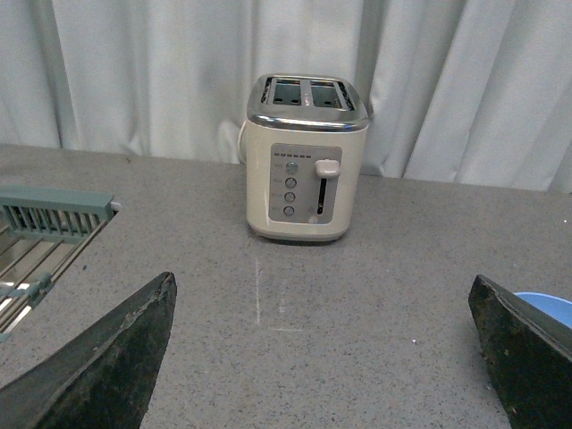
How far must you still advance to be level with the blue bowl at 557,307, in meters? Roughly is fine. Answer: 0.19 m.
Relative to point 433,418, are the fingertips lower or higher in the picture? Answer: Higher.
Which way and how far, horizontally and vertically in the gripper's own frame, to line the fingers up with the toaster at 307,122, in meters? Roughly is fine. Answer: 0.01 m right; 0.04 m down.
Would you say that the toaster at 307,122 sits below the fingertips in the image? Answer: No.
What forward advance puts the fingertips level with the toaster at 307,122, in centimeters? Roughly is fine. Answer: 33 cm.
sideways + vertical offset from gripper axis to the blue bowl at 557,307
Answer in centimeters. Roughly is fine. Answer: 27 cm right; 20 cm down.
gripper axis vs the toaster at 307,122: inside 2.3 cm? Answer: No.
